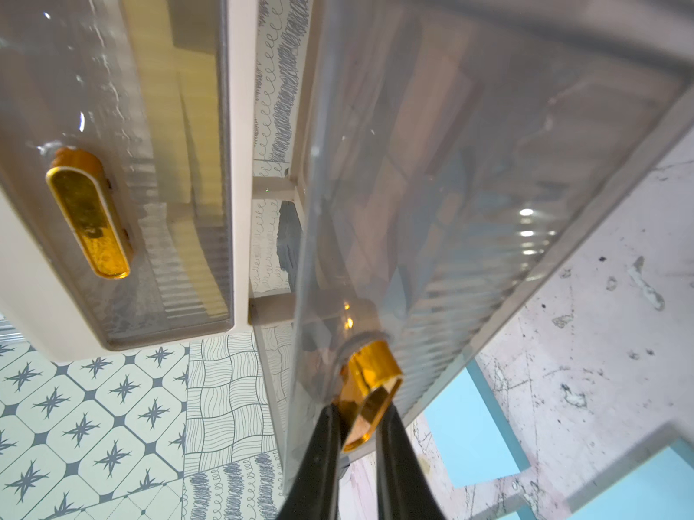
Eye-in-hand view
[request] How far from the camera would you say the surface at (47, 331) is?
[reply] 16.3 centimetres.
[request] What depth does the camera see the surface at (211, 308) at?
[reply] 18.9 centimetres.
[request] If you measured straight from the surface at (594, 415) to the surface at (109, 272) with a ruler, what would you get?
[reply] 24.5 centimetres.
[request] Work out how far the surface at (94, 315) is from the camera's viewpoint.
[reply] 16.3 centimetres.
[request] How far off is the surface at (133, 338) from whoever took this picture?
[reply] 18.5 centimetres.
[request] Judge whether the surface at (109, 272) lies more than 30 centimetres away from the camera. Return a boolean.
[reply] False
